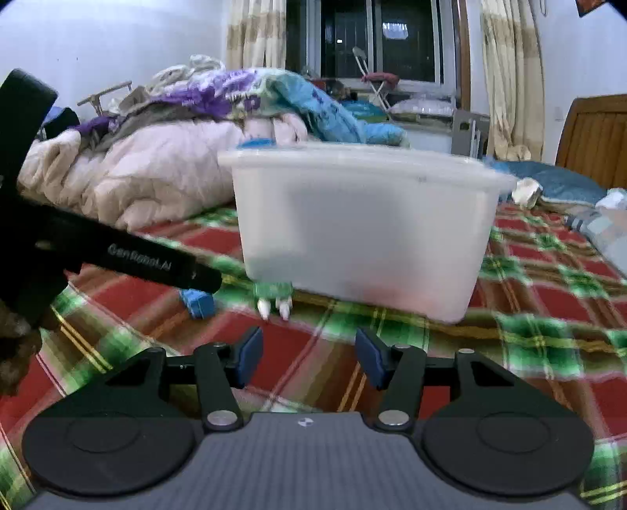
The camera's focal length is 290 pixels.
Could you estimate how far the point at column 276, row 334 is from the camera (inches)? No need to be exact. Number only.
9
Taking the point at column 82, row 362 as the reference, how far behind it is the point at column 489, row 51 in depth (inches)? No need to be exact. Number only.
43
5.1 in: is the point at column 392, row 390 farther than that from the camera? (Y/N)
N
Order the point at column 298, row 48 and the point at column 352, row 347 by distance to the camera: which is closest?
point at column 352, row 347
